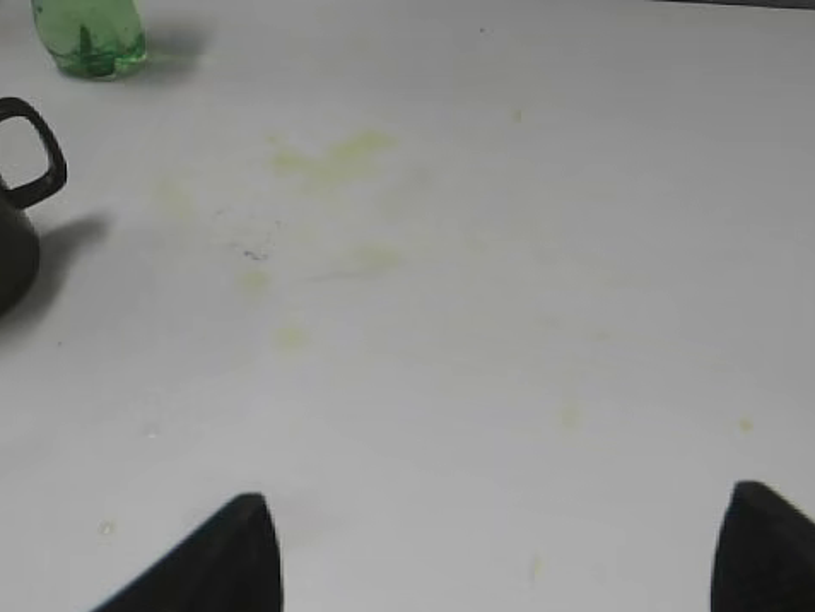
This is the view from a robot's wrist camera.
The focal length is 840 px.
The black mug is positioned to the gripper's left.
In the gripper's forward direction, the gap from the tips to the black mug measures 29 cm.
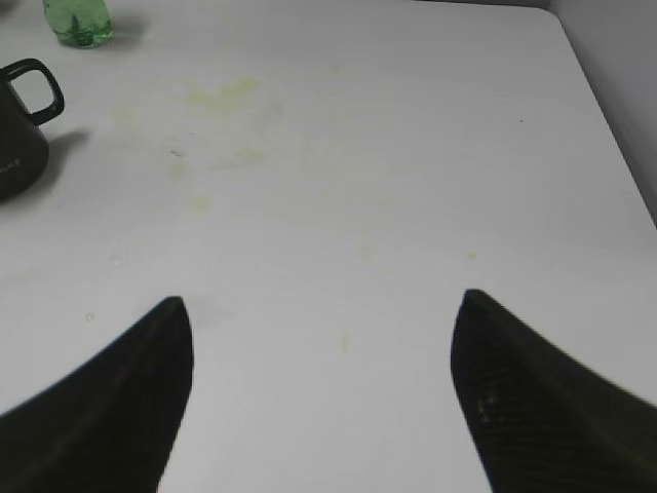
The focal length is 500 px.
The handle is positioned to the gripper's left.
In the gripper's forward direction, the gap from the tips to the black mug measures 29 cm.
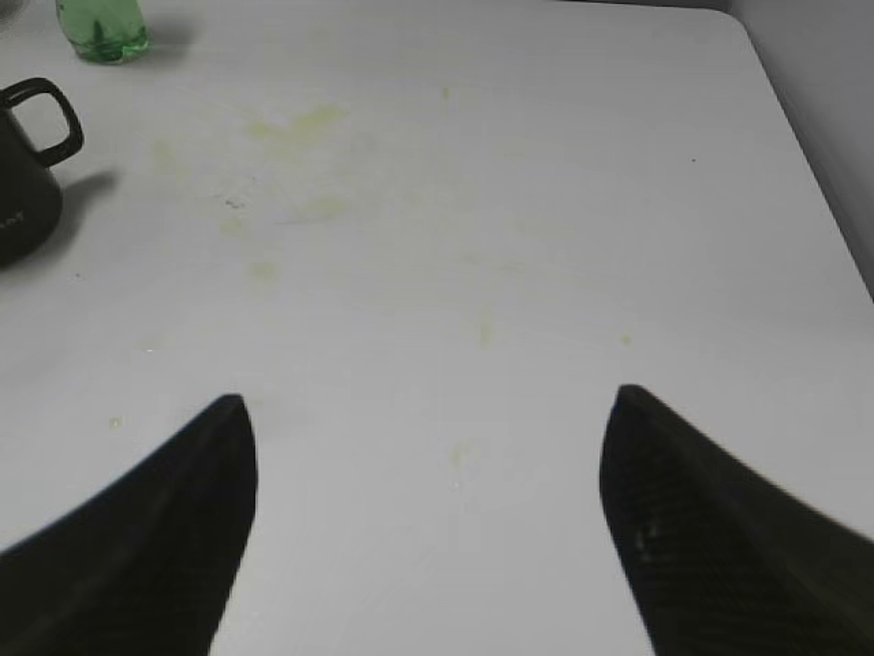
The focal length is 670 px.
The black mug is positioned to the gripper's left.
In the gripper's forward direction, the gap from the tips to the black mug measures 29 cm.
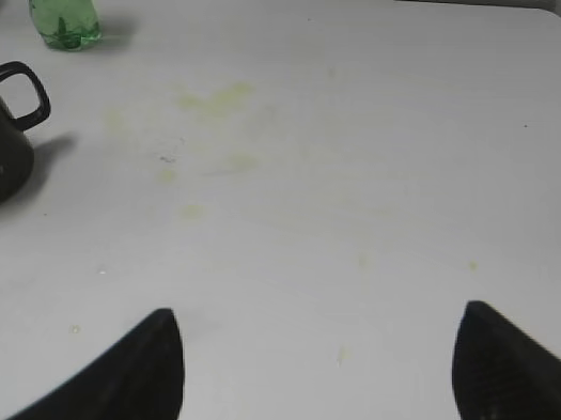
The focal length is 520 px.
The black mug is positioned to the gripper's left.
In the gripper's forward direction, the gap from the tips to the black mug measures 29 cm.
